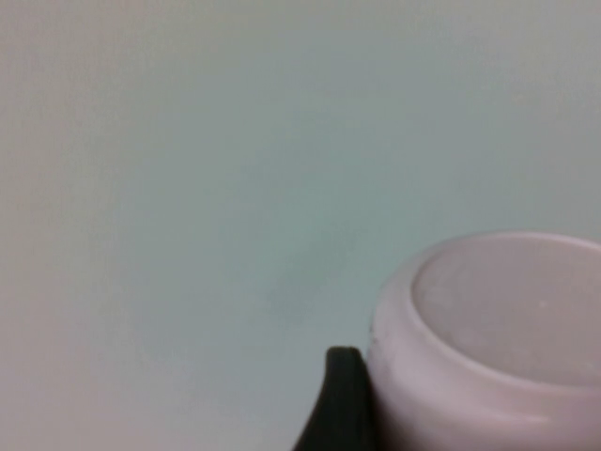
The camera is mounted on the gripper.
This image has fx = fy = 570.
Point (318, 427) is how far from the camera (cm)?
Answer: 8.4 centimetres
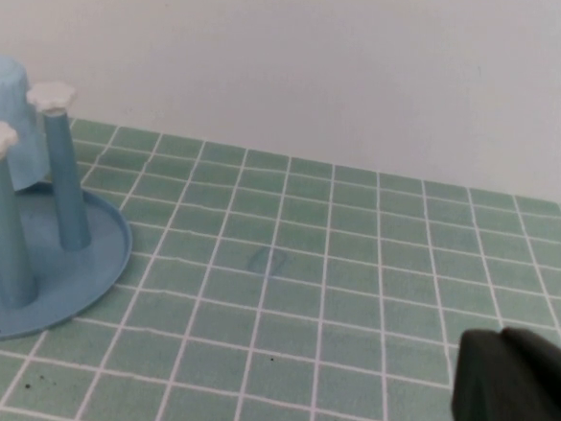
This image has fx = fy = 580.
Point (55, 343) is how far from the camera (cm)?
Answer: 40.7 centimetres
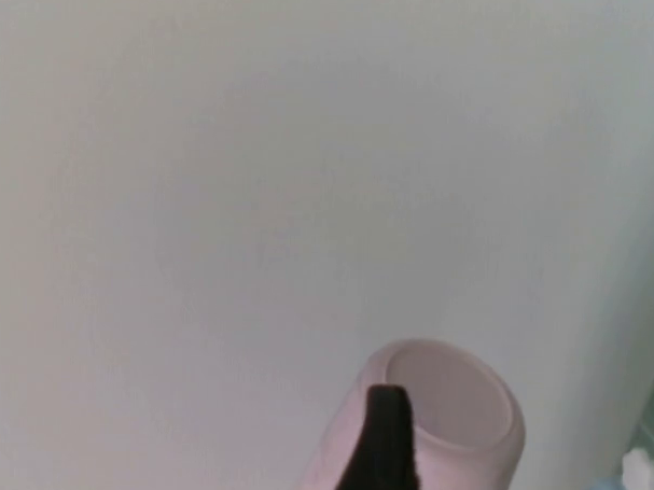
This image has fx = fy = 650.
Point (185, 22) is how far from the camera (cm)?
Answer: 37.1 centimetres
